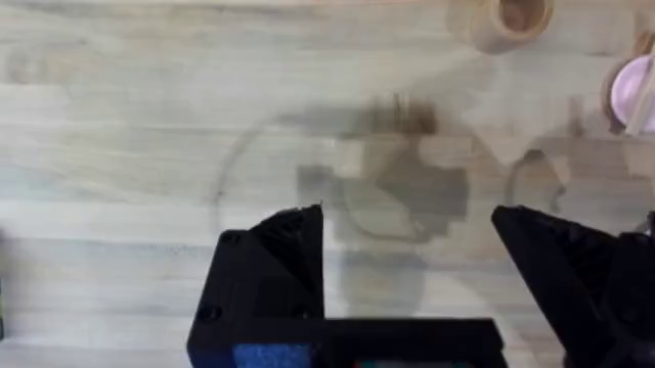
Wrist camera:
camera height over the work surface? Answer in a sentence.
The camera is 43.7 centimeters above the work surface.

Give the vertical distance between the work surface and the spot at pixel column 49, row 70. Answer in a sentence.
Measured up from the work surface, the spot at pixel column 49, row 70 is at 0.0 centimeters.

